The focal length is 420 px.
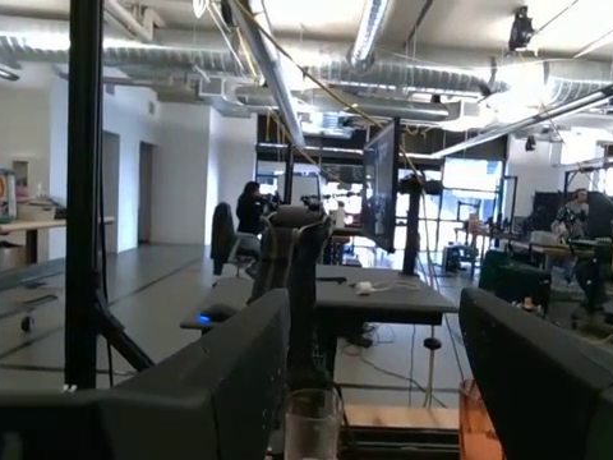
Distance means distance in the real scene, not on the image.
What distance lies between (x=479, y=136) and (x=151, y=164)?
4381 millimetres

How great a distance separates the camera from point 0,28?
4021 millimetres

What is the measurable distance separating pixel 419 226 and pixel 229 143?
4.577 meters

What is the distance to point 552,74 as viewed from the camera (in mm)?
4004

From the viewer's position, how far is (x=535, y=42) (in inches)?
151.18

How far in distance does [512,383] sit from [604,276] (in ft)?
16.711

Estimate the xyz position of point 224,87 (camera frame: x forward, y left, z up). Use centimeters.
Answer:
(537.8, 103.7, 181.4)

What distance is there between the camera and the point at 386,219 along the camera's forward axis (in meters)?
1.191

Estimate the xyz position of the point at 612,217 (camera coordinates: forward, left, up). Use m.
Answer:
(3.903, -3.084, 0.123)

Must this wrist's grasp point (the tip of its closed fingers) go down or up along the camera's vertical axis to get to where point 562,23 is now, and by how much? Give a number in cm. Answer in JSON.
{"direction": "up", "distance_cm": 183.6}

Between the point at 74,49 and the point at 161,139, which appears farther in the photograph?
the point at 161,139

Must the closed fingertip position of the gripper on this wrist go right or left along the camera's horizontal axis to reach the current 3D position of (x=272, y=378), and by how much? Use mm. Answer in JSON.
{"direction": "left", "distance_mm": 26}

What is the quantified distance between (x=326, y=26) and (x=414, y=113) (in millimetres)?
1852

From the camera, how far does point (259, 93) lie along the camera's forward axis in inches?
211.62

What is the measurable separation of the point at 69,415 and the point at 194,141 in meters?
6.015

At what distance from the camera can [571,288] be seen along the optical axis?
4.699 m

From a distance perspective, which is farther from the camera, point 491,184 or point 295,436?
point 491,184

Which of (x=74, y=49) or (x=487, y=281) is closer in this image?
(x=74, y=49)

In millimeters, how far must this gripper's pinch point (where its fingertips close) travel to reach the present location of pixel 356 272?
1462

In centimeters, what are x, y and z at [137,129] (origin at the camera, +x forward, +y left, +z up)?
(560.1, 219.9, 131.1)

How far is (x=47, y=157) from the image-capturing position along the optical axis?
469.2 cm

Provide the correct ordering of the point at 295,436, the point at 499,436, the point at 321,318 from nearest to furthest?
the point at 499,436, the point at 295,436, the point at 321,318

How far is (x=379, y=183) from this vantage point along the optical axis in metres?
1.296

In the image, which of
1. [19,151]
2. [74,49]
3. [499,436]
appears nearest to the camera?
[499,436]

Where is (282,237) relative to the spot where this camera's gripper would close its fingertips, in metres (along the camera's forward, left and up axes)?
(0.414, 0.048, 0.010)

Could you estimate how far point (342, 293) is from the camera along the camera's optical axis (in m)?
1.240

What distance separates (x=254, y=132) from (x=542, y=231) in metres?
3.881
